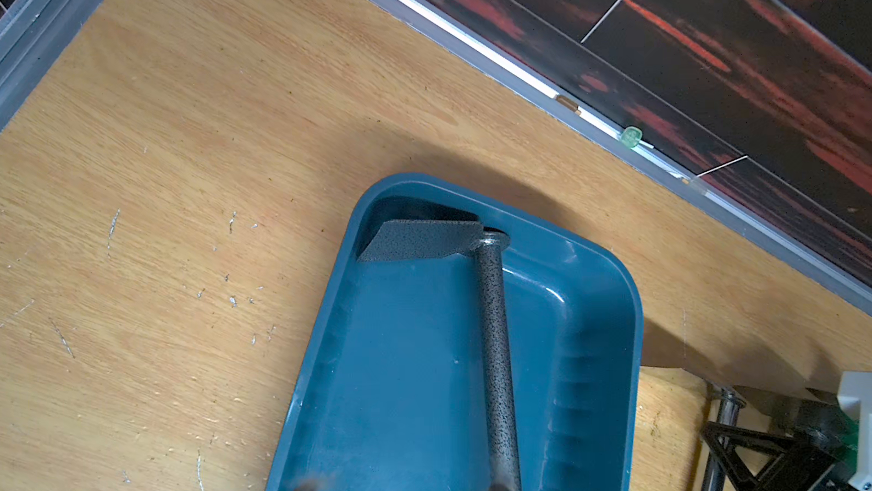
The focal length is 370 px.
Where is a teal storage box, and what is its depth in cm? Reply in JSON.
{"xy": [395, 387], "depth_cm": 31.4}
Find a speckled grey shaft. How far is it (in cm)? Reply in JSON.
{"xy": [494, 359], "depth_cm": 29.6}
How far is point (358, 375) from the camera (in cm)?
30.8
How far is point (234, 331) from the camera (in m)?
0.295
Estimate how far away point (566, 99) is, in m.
0.419
